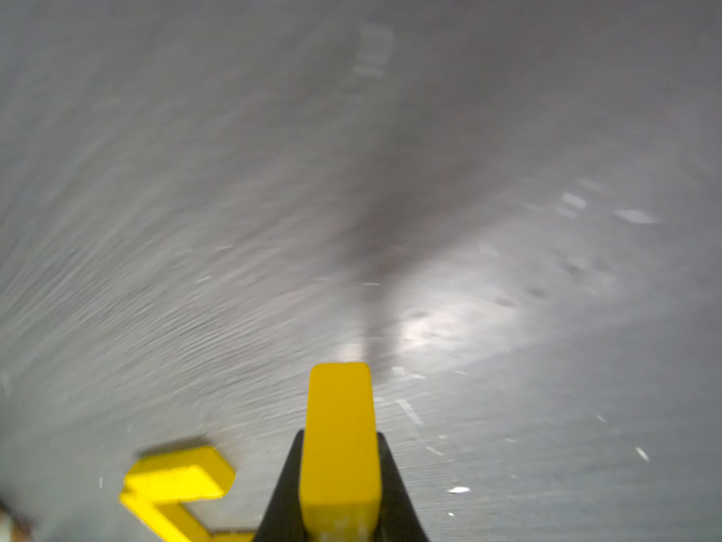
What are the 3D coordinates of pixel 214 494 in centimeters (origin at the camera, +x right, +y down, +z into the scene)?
(-9.6, 13.7, 19.7)

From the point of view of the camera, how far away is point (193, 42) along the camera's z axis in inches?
3.74

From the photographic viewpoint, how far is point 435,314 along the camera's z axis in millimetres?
118

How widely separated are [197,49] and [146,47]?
0.019 m

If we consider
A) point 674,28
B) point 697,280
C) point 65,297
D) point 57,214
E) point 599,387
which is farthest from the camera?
point 65,297

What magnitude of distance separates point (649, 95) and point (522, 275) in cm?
5.3

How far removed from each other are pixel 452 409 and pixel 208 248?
12.6cm

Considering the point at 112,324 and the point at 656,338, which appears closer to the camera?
the point at 656,338

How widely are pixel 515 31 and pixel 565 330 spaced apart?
0.088 metres

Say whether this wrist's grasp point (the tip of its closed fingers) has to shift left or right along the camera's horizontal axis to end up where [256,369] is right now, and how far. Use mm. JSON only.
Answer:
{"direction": "left", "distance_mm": 53}

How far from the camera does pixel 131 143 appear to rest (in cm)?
11.5

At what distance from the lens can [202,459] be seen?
19.3 centimetres

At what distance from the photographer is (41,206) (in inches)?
5.53

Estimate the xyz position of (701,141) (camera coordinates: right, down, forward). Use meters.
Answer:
(0.086, -0.030, 0.078)

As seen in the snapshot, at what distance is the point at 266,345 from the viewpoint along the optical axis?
0.146 m

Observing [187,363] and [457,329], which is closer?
[457,329]

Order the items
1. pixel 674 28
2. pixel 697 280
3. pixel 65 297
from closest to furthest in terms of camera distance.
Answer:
pixel 674 28 < pixel 697 280 < pixel 65 297

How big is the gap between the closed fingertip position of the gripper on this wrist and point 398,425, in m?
0.062

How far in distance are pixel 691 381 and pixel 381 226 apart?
0.385 feet

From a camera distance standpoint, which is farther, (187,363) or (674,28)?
(187,363)

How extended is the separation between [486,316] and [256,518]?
0.788 ft

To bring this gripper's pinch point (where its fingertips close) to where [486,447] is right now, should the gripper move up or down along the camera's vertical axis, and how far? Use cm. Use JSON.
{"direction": "down", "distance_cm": 2.5}

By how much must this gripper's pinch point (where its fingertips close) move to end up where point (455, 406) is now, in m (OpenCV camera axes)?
(0.043, 0.005, 0.041)

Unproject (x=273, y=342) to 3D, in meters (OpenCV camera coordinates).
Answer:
(-0.042, 0.032, 0.144)

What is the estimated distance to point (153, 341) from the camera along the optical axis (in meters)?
0.164

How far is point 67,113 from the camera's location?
11.6cm

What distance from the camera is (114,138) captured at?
11.6cm
